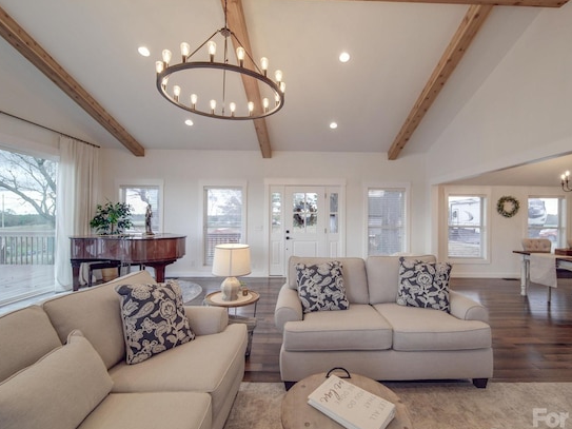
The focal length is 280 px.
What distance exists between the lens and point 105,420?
4.05 ft

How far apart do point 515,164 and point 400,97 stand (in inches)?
75.5

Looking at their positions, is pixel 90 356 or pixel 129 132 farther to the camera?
pixel 129 132

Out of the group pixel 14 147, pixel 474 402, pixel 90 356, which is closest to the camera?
pixel 90 356

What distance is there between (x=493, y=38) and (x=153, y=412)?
4.79 meters

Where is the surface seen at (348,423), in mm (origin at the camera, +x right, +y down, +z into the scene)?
(267, 885, 1169)

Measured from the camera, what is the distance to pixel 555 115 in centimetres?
276

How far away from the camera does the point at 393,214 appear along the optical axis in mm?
6133

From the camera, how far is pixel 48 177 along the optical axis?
16.3 ft

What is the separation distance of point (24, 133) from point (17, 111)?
0.32 metres

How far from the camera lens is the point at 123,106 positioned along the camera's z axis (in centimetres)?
489

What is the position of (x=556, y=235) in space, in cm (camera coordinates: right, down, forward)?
(584, 45, 566)

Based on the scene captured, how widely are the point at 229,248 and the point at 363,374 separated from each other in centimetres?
152

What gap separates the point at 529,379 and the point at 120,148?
725 cm

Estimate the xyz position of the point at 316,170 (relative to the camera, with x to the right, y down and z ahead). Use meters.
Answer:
(0.68, -0.96, 6.07)

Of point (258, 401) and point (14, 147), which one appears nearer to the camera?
point (258, 401)

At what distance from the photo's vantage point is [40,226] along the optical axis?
15.9ft

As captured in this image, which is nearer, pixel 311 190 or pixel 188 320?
pixel 188 320

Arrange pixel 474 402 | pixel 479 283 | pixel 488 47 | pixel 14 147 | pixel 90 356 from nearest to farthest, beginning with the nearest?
pixel 90 356 → pixel 474 402 → pixel 488 47 → pixel 14 147 → pixel 479 283

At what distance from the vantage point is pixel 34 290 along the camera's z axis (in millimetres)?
4744

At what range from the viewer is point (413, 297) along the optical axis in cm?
255

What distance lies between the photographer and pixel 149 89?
4.46m

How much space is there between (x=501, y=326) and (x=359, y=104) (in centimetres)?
371
